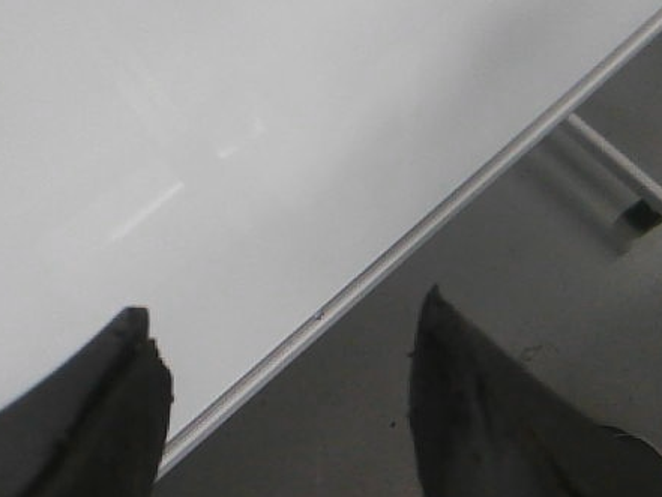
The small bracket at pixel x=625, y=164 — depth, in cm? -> It's about 128.6 centimeters away.
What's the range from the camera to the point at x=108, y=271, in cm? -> Maybe 34.8 centimeters.
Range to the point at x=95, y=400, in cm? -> The camera is 8.9 centimeters from the point at x=95, y=400.
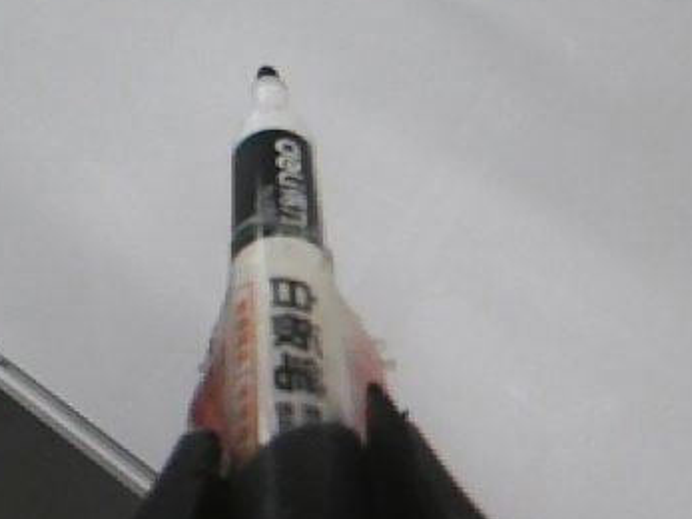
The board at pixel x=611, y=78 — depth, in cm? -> It's about 28.0 centimeters away.
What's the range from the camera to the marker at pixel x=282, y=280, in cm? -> Maybe 13.3 centimeters.
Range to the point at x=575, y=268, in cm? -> The camera is 30.0 centimeters from the point at x=575, y=268.
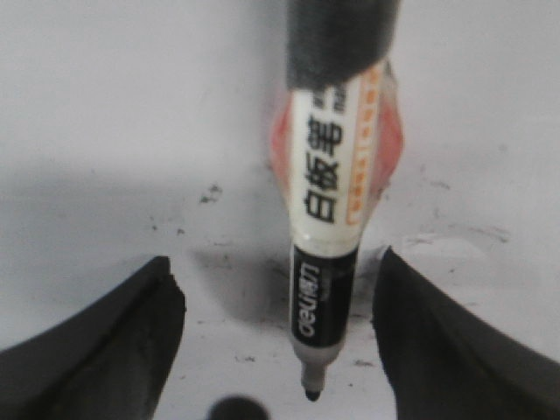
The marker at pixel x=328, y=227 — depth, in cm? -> It's about 8.4 centimeters away.
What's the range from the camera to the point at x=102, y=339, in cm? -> Maybe 7.8 centimeters.
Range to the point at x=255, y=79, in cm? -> The camera is 9.5 centimeters from the point at x=255, y=79.
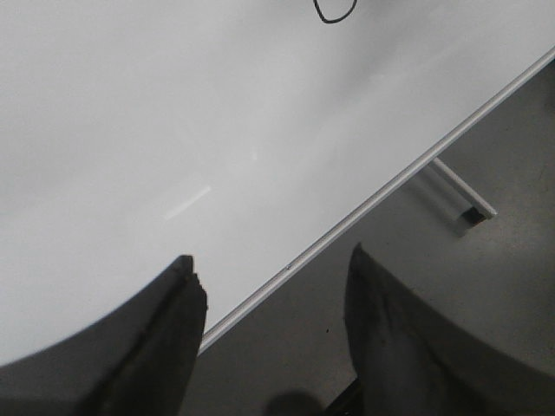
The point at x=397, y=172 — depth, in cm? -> It's about 50.5 centimeters away.
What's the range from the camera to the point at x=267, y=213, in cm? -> Maybe 40.9 centimeters.
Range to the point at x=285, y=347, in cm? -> The camera is 108.8 centimeters from the point at x=285, y=347.
